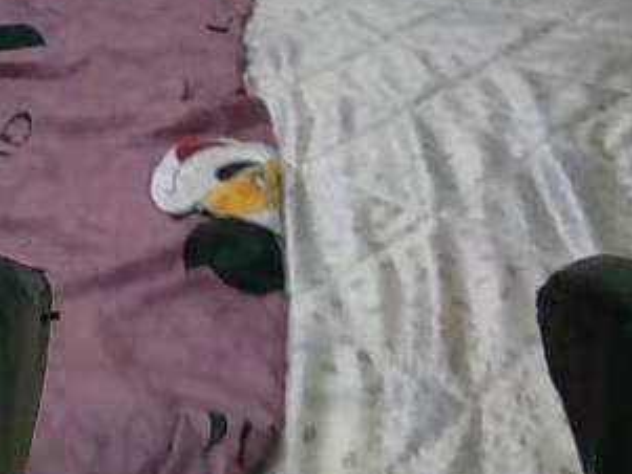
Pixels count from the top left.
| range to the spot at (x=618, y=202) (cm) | 44.2 |
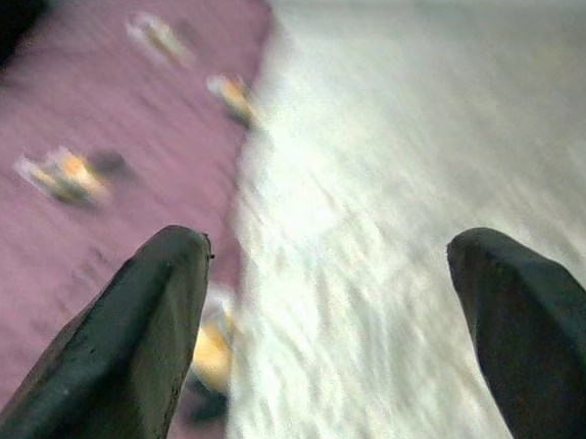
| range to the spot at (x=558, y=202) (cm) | 51.8 |
